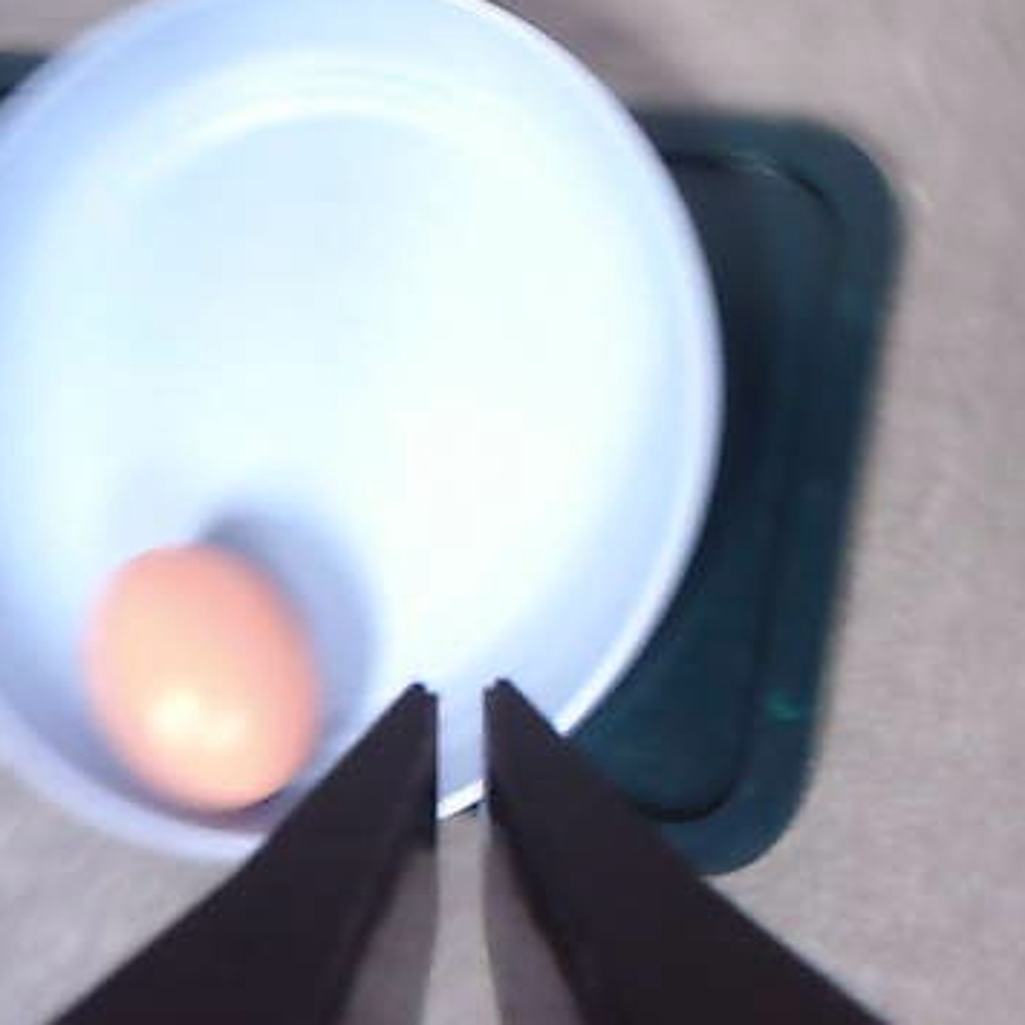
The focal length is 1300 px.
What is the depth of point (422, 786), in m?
0.101
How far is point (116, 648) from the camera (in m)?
0.272
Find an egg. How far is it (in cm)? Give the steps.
Location: (203, 677)
Edges: (158, 549), (244, 807)
Span in pixels = √((244 − 158)² + (807 − 549)²) = 272 px
Actual span ≈ 5.7 cm
Distance = focal length × actual span / span in pixels = 1300 × 5.7 / 272 = 27.2 cm
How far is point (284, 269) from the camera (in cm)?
31.5
